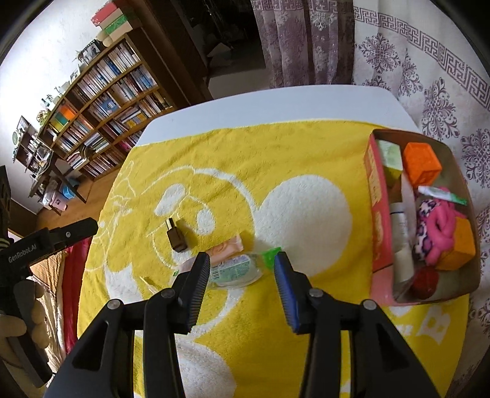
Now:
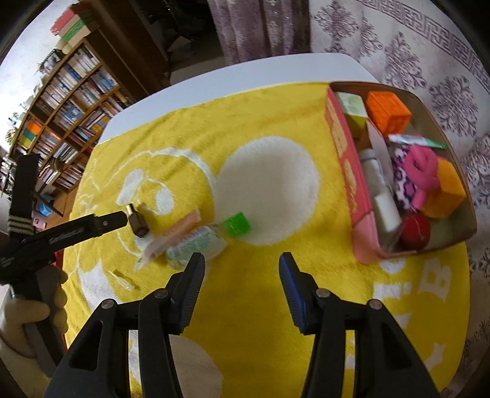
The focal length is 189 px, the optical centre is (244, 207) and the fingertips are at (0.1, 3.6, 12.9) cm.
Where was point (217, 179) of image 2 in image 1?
[259, 210]
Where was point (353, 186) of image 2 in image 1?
[379, 237]
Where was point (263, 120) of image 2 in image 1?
[307, 156]
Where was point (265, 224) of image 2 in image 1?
[299, 261]
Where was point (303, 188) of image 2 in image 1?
[336, 231]
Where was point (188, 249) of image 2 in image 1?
[228, 274]
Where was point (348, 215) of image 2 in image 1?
[370, 262]
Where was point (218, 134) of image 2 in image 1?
[262, 164]
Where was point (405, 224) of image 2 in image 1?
[417, 277]
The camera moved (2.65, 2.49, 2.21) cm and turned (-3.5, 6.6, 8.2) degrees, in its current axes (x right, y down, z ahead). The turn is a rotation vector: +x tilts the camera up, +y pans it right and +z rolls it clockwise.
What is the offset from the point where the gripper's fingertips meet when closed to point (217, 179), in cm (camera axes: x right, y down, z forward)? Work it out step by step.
Match in image 1: (259, 210)
Lens distortion: small
Corrected for the turn = (259, 210) rotated by (3.5, -6.6, -8.2) degrees = (237, 198)
Parallax in x = 237 − 217 = 20 px
Pixels from centre = 237 − 244 = -7 px
Depth = (focal length × move right − pixels from centre × move ahead) / parallax = (189 × 2.65 − (-7) × 2.21) / 20 = (500.85 − (-15.47)) / 20 = 516.32 / 20 = 25.8 cm
Right of the camera = (x − centre x) × depth / focal length = (217 − 244) × 25.8 / 189 = -3.7 cm
Down from the camera = (y − centre y) × depth / focal length = (179 − 207) × 25.8 / 189 = -3.8 cm
From the fingertips = (right, down, depth) − fingertips = (-3.7, -3.8, 25.8) − (0.1, 3.6, 12.9) = (-3.8, -7.4, 12.9) cm
Between the fingers? no
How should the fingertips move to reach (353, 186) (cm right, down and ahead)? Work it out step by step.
Match in image 1: (379, 237)
Lens distortion: too large to triangulate
Estimated depth ≈ 17.7 cm
Right of the camera ≈ 11.7 cm
Down from the camera ≈ -2.2 cm
From the fingertips = (right, down, depth) − fingertips = (11.7, -2.2, 17.7) − (0.1, 3.6, 12.9) = (11.6, -5.8, 4.8) cm
Between the fingers? no
